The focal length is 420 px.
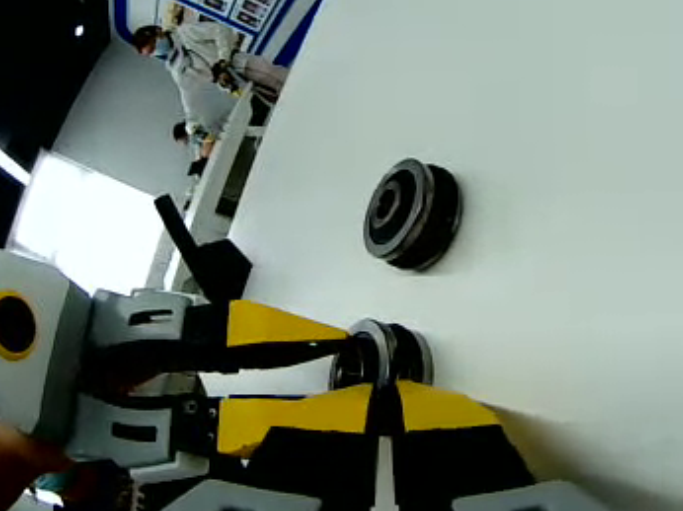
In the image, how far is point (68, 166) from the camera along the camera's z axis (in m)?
3.447

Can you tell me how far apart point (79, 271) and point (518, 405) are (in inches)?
165.09

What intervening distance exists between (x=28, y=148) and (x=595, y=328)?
14.880ft

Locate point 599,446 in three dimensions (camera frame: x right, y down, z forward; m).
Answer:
(0.056, 0.047, 0.075)

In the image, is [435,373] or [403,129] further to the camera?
[403,129]

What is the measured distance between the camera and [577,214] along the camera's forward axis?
0.101 m

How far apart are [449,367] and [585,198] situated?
0.068 metres

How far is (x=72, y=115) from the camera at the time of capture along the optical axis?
3.474 meters

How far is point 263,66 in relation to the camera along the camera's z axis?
2.057 m

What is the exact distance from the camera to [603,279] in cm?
8.9

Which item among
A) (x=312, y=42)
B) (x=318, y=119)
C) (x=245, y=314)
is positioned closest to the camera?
(x=245, y=314)

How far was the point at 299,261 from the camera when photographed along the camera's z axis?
297 millimetres

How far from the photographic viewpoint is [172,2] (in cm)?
297.7

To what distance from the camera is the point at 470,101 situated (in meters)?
0.165

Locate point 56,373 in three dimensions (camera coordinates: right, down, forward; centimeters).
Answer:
(-11.8, 5.4, 13.9)

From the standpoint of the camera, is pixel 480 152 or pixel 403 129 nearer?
pixel 480 152

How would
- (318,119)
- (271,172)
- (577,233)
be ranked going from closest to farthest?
(577,233) → (318,119) → (271,172)

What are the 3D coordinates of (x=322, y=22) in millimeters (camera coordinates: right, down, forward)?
(-39, -386, 620)

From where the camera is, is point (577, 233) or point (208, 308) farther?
point (208, 308)

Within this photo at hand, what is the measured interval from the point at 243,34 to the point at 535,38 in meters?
3.774

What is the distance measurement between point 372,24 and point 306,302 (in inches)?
10.40

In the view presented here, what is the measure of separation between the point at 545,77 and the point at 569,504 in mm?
133

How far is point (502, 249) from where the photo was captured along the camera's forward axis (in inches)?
4.92
